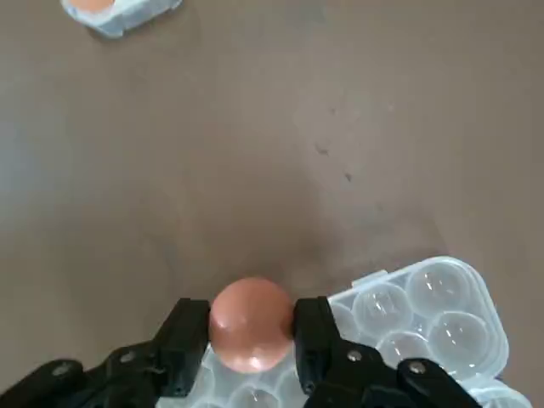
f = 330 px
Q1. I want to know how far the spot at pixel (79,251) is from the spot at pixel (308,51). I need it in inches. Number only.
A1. 11.7

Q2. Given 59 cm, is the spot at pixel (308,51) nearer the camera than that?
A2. Yes

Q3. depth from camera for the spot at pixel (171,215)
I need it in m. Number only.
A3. 0.320

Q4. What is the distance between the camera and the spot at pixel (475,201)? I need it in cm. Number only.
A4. 28.7

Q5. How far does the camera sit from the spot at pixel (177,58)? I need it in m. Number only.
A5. 0.305

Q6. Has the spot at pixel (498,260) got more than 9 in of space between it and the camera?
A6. Yes

